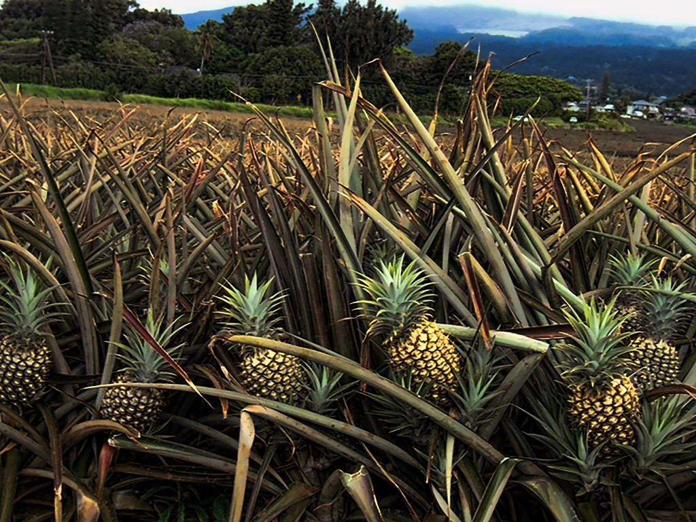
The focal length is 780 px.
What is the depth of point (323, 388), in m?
1.60
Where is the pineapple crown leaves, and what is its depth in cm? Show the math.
Pixel: (595, 344)
Endpoints: (589, 383), (601, 303)
Apparent size = √((601 - 589)² + (383 - 303)²) = 81 px
Physical size ≈ 16.6 cm
Depth = focal length × physical size / apparent size = 780 × 16.6 / 81 = 159.9 cm
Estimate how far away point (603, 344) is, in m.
1.59
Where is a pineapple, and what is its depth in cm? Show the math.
Pixel: (600, 378)
Endpoints: (590, 302), (610, 452)
Apparent size = √((610 - 590)² + (452 - 302)²) = 151 px
Physical size ≈ 30.8 cm
Depth = focal length × physical size / apparent size = 780 × 30.8 / 151 = 159.1 cm
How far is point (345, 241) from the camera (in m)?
1.61
